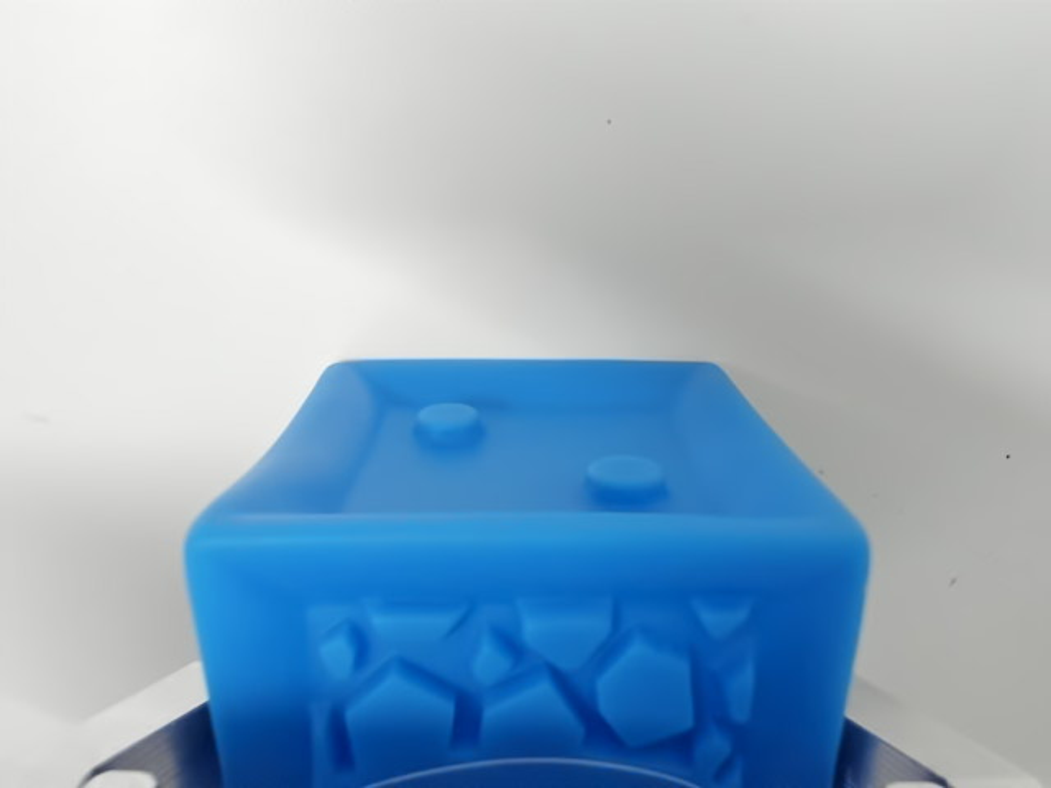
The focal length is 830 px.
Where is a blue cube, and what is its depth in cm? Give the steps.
Position in the image: (480, 558)
Edges: (189, 574), (866, 574)
Size in the image = 866 - 189 = 677 px
Real size ≈ 5.6 cm
Distance from the camera = focal length × real size / size in the image = 830 × 5.6 / 677 = 6.9 cm
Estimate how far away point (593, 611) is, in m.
0.069
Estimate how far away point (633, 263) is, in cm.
11.1
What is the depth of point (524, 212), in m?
0.109
